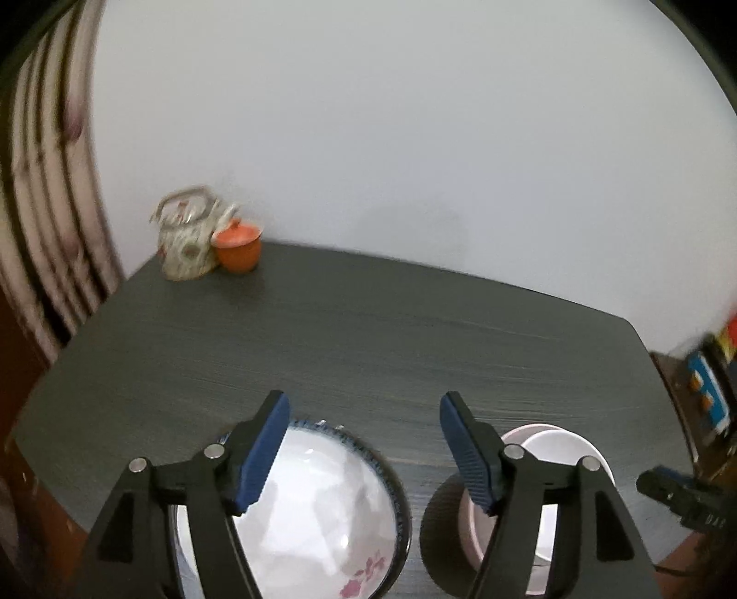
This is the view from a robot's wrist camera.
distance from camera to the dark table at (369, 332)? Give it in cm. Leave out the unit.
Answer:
39.2
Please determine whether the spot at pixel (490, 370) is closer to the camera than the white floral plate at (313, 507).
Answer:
Nope.
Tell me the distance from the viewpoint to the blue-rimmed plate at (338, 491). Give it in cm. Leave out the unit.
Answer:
21.8
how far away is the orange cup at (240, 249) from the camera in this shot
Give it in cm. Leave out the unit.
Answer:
42.6
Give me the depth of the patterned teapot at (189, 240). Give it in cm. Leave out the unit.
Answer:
40.7
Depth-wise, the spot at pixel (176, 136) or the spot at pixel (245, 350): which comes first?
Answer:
spot at pixel (245, 350)
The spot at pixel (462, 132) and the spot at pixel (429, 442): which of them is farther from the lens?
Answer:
spot at pixel (462, 132)
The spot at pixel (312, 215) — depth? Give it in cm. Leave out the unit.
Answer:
53.1
